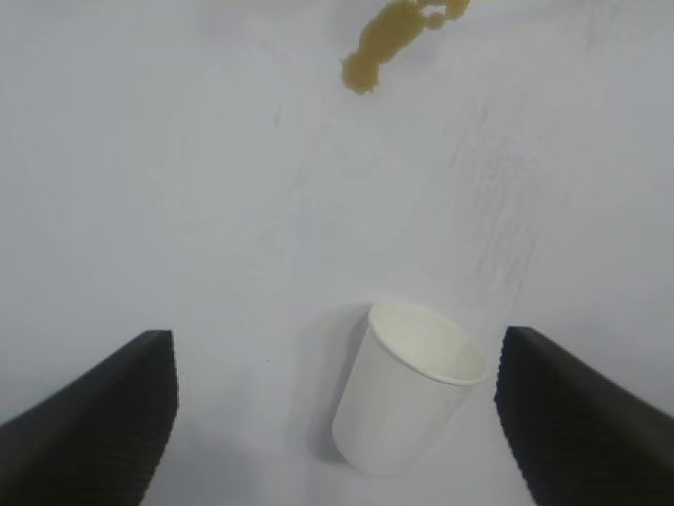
What is the depth value of the point at <95, 101>? Tell me briefly.
The point at <95, 101> sits about 348 mm away.

Estimate the real-world distance between the point at <149, 186> and the point at <95, 101>. Tell me briefly.
roughly 62 mm

Find the distance between the point at <445, 152> and the camera. Tell me briefly.
It's about 325 mm away.

